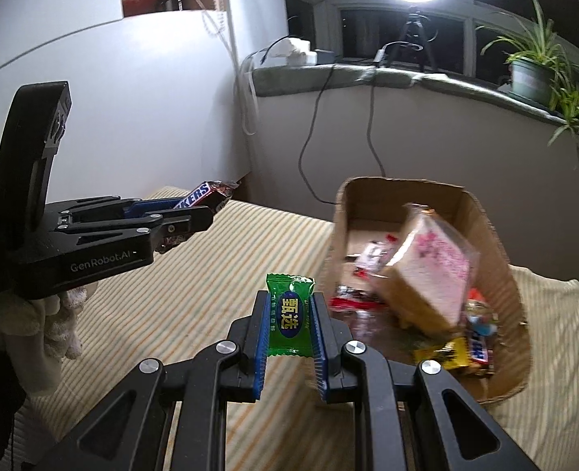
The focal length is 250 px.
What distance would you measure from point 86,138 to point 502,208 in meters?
0.893

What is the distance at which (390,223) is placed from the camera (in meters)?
0.320

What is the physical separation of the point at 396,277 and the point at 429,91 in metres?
0.447

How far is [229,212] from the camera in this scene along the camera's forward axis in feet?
1.242

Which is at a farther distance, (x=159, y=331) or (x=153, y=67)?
(x=153, y=67)

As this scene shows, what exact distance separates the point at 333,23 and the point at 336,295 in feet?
4.344

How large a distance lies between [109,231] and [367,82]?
537mm

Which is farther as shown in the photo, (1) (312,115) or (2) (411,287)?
(1) (312,115)

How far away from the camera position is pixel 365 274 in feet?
0.840

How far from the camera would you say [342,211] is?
0.279m

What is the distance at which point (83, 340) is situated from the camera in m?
0.208

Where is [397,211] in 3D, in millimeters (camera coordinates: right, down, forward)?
(143, -32, 312)

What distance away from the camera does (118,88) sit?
1.110 ft

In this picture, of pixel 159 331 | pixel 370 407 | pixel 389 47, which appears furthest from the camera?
pixel 389 47

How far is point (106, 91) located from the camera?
320mm

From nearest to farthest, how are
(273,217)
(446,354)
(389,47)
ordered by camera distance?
(446,354)
(273,217)
(389,47)

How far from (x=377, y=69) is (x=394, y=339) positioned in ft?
1.688

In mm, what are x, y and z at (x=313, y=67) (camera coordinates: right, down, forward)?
(56, -392, 492)

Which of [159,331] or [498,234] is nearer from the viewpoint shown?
[159,331]

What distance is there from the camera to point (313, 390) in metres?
0.177

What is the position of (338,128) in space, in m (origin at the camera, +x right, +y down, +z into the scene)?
(0.115, -0.251, 0.546)

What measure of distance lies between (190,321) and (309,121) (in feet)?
1.701

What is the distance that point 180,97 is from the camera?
477 millimetres
